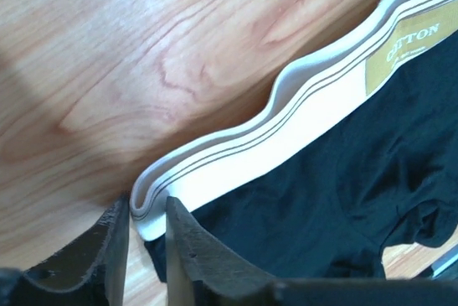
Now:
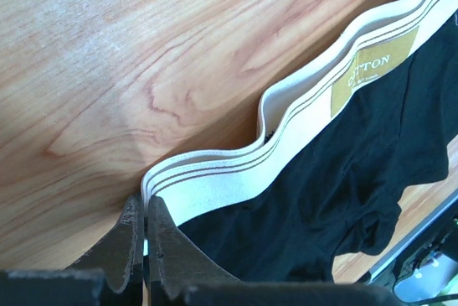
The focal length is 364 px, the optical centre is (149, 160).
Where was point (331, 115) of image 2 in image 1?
[367, 93]
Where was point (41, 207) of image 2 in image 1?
[56, 182]
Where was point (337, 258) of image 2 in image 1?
[388, 250]
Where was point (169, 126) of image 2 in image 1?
[184, 102]
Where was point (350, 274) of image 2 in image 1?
[407, 268]
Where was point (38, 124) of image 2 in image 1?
[48, 100]
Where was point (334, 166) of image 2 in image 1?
[377, 147]
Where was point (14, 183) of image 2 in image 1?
[28, 158]
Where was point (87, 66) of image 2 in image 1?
[93, 41]
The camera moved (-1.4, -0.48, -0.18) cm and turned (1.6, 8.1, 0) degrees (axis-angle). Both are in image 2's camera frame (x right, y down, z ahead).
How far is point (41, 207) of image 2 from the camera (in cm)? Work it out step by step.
In image 1: (56, 182)
Lens distortion: small
Without the rotation = (56, 182) rotated by (-1.6, -8.1, 0) degrees = (-2, 194)
Parallax in x = -2 - 41 = -43 px
Pixels from centre = -2 - 149 = -151 px
Depth = (focal length * move right - pixels from centre * move ahead) / parallax = (364 * (-1.4) - (-151) * (-0.18)) / (-43) = (-509.6 - 27.18) / (-43) = -536.78 / (-43) = 12.5 cm
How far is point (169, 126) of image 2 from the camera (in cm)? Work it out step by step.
In image 1: (184, 102)
Lens distortion: small
Without the rotation = (184, 102) rotated by (-1.6, -8.1, 0) degrees = (132, 113)
Parallax in x = 132 - 169 = -37 px
Pixels from centre = 132 - 149 = -17 px
Depth = (focal length * move right - pixels from centre * move ahead) / parallax = (364 * (-1.4) - (-17) * (-0.18)) / (-37) = (-509.6 - 3.06) / (-37) = -512.66 / (-37) = 13.9 cm
